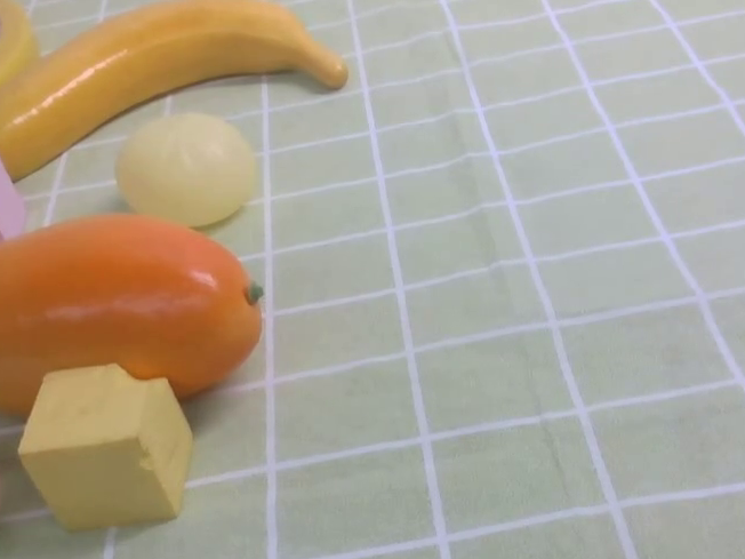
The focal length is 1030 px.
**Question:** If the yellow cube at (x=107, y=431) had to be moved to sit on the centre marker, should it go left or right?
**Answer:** Right

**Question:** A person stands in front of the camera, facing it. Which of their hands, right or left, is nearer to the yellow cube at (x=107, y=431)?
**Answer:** Right

